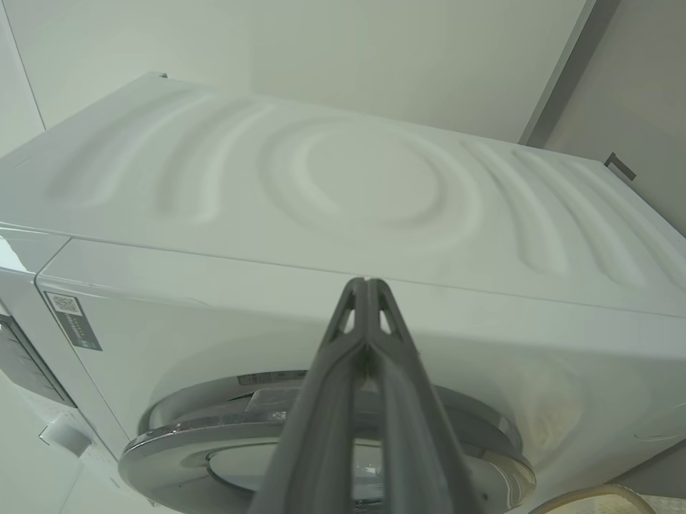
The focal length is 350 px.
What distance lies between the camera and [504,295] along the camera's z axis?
0.29 m

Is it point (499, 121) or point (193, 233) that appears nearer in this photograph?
point (193, 233)

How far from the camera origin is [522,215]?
0.40 meters

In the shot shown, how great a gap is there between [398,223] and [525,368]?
0.17 metres

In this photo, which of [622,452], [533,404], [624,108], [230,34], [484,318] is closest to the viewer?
[484,318]

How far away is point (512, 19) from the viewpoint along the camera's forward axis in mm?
675

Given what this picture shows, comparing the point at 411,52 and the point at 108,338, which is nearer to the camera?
the point at 108,338

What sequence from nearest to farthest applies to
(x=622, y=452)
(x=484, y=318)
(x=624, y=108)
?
(x=484, y=318), (x=622, y=452), (x=624, y=108)

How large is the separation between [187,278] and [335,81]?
648mm

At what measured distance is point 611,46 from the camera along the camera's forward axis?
689 mm

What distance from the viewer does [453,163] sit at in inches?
18.55

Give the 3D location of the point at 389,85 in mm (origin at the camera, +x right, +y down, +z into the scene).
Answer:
(98, -360, 762)

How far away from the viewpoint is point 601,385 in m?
0.29

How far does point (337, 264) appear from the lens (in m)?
0.28

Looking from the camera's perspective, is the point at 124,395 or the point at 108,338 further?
the point at 124,395

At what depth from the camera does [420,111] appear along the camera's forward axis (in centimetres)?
79.1

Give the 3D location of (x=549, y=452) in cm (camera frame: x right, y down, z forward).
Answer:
(24.4, 23.1, 38.9)

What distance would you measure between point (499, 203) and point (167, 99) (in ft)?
1.39

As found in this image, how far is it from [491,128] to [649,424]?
659 mm

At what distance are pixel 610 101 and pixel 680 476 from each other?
2.095ft

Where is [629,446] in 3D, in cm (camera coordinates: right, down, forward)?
(34.0, 22.5, 38.3)

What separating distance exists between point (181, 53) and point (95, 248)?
664 millimetres

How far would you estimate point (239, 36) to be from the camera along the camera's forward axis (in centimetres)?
72.6
